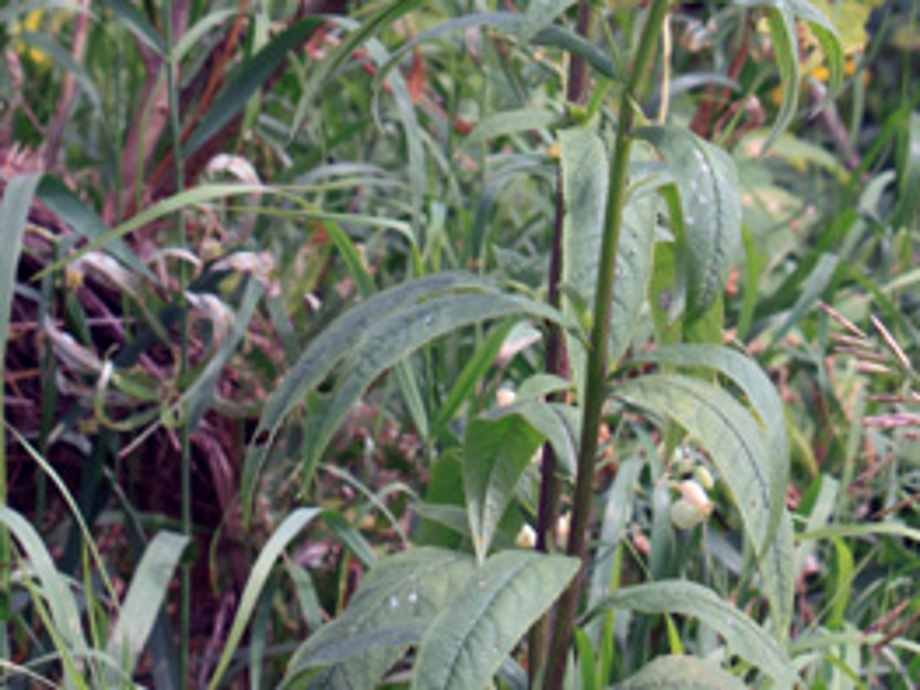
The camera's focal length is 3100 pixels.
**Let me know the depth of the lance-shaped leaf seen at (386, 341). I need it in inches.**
41.6 inches

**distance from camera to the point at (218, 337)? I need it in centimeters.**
143.8 centimeters

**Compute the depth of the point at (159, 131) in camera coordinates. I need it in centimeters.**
158.5 centimeters

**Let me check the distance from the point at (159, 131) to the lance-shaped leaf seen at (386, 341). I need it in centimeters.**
54.9 centimeters

